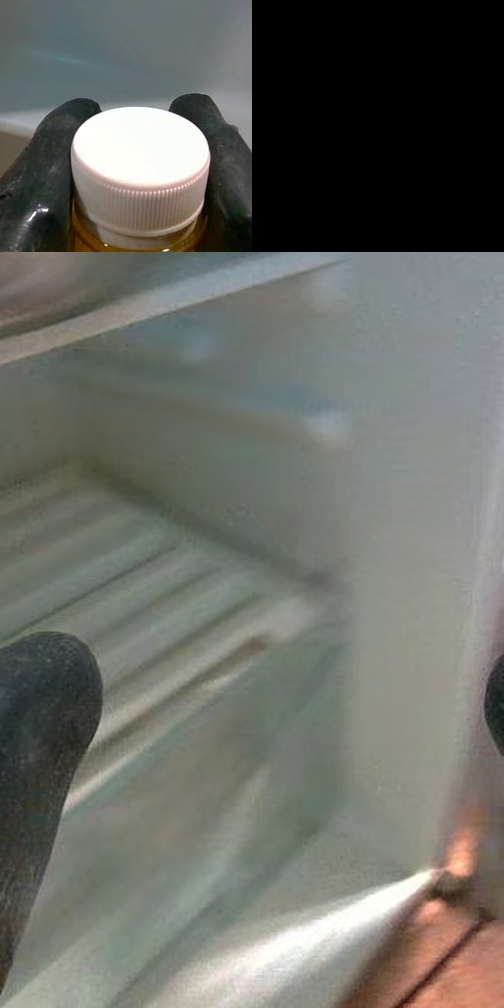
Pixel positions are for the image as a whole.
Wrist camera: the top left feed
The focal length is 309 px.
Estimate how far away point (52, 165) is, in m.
0.063
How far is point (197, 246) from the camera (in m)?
0.063
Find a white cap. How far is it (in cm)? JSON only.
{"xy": [140, 168], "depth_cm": 5.8}
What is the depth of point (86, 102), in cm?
8.6
